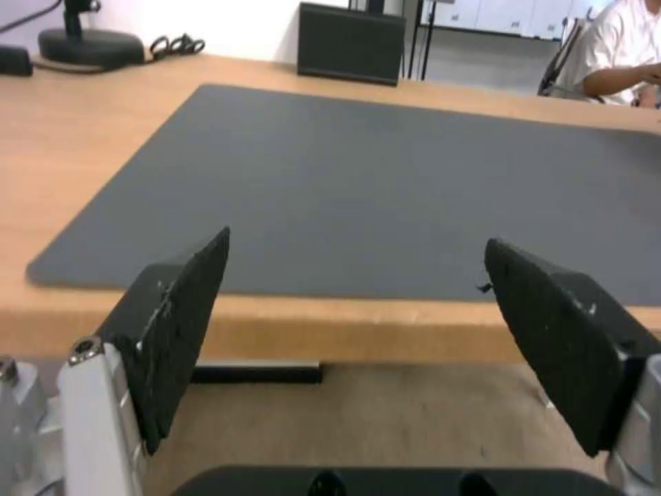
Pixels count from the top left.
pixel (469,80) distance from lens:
117 inches.
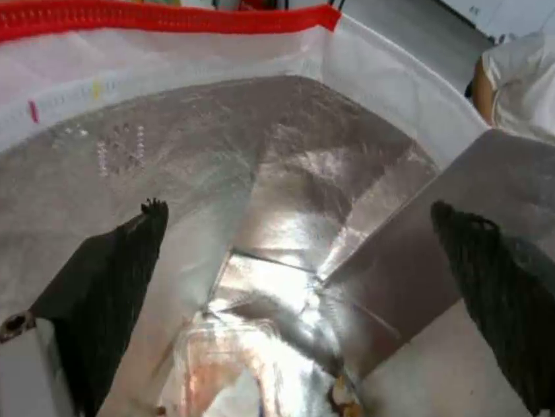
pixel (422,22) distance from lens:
97 inches.
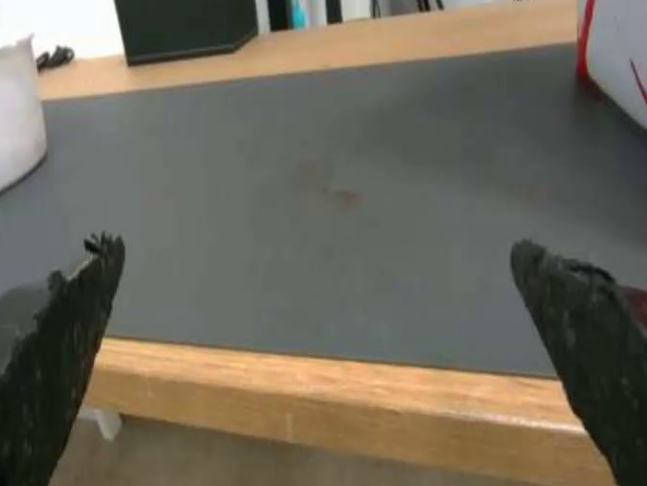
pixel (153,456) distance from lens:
46 inches.
